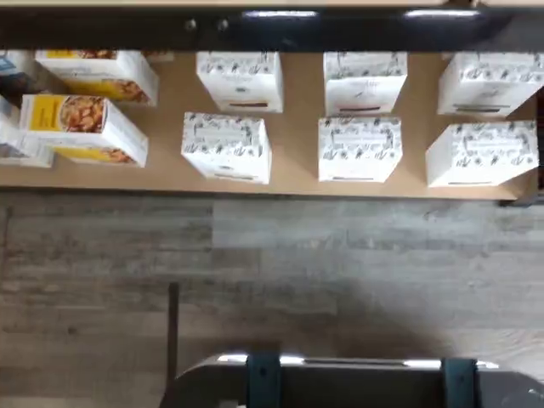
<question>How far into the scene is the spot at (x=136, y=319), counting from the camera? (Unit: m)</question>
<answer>Depth: 1.005 meters.</answer>
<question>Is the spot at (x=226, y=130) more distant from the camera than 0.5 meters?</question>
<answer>yes</answer>
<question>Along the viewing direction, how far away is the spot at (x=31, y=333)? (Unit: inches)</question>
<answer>40.0 inches or so.</answer>
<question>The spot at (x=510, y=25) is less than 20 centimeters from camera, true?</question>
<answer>no</answer>
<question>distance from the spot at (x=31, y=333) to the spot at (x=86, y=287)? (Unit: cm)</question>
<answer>13.8 centimeters or so.</answer>
